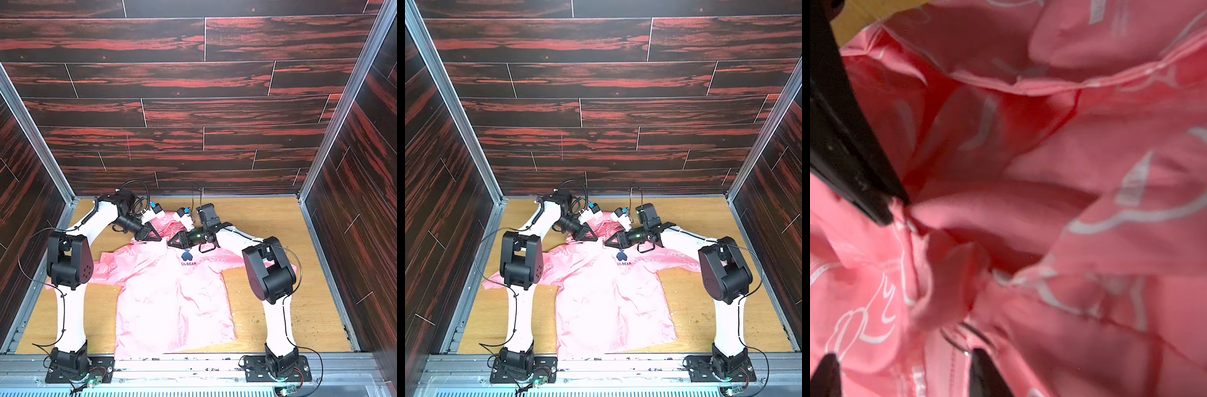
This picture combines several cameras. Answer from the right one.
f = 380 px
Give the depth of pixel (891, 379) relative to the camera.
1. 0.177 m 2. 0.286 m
1
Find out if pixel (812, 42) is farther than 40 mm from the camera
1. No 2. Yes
2
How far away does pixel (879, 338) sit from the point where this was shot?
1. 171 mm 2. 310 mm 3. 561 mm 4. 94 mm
1
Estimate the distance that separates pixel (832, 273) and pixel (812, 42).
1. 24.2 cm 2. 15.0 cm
2
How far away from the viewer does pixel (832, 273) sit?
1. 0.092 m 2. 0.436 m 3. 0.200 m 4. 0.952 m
3
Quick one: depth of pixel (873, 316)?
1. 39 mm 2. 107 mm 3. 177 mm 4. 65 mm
3
